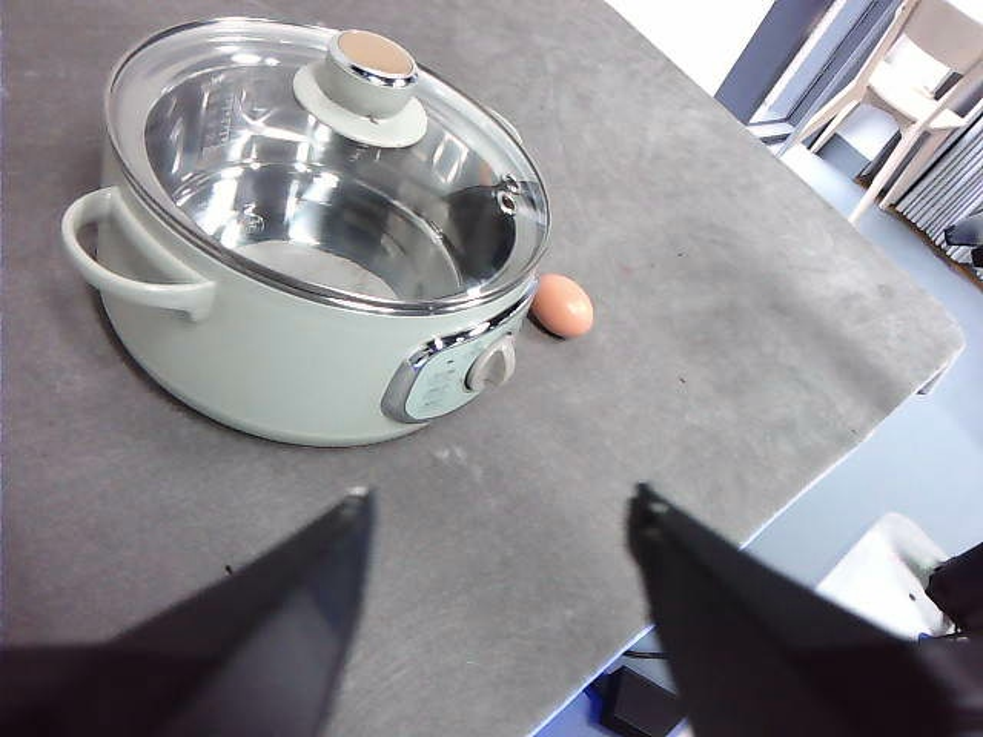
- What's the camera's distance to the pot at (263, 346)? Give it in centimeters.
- roughly 33.5 cm
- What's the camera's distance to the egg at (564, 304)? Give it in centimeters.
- roughly 54.7 cm
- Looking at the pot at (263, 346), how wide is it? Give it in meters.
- roughly 0.222 m
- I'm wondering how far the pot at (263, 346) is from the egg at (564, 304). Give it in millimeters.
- roughly 270 mm
